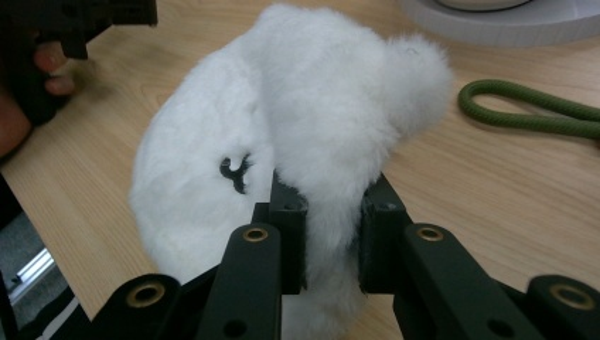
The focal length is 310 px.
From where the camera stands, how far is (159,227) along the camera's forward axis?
5.05 inches

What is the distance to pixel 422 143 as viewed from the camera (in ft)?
0.560

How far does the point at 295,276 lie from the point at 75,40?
0.899 ft

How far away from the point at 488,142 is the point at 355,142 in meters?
0.114

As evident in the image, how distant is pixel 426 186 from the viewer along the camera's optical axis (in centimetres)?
15.6

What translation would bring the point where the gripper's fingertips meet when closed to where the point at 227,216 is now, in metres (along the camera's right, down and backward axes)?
(-0.037, 0.011, -0.006)

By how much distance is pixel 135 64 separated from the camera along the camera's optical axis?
296 mm

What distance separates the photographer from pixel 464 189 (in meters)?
0.150

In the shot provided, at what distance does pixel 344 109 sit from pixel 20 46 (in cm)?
28.6

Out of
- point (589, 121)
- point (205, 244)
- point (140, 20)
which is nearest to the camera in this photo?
point (205, 244)

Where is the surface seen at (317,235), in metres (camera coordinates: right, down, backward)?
(0.005, 0.018, -0.082)

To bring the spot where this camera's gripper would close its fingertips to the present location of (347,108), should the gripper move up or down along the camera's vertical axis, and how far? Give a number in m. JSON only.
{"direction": "up", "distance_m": 0.024}

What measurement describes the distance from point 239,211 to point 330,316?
51 millimetres

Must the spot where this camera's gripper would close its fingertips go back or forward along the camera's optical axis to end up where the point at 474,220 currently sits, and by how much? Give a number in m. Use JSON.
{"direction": "forward", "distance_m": 0.029}

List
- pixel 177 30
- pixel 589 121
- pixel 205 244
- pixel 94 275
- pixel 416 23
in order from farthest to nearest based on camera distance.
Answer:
pixel 177 30 > pixel 416 23 > pixel 94 275 > pixel 589 121 > pixel 205 244

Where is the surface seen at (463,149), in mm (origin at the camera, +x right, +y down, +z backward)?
(87, -11, -162)

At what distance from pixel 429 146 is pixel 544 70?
0.086 meters

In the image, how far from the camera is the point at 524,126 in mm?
158

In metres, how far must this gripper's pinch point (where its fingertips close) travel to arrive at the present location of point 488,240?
0.082

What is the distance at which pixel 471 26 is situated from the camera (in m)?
0.197

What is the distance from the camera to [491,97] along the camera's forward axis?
0.177 meters

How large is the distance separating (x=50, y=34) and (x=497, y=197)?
338 mm

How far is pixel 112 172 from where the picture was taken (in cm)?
21.7

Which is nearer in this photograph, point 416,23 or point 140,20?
point 416,23

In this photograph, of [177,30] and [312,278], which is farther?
[177,30]

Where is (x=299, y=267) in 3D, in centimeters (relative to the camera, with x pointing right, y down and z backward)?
(0.0, 2.4, -7.7)

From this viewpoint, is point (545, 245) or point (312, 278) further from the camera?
point (545, 245)
